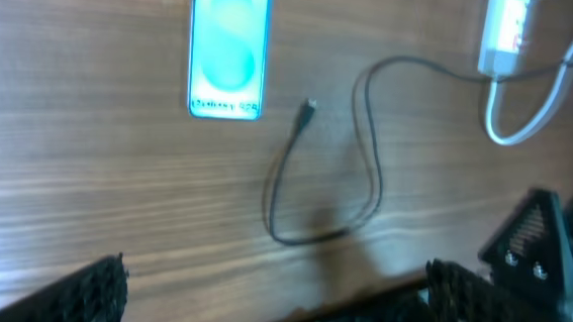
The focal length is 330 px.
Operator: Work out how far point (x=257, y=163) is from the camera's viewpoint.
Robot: about 13.6 in
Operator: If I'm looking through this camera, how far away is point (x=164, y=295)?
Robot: about 13.0 in
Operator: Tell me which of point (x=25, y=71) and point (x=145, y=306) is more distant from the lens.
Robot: point (x=145, y=306)
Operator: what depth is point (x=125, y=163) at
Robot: about 11.4 in
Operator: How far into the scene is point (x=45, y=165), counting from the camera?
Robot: about 10.3 in
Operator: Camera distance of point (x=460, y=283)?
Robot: about 3.3 in
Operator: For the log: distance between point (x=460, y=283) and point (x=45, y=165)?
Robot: about 11.8 in
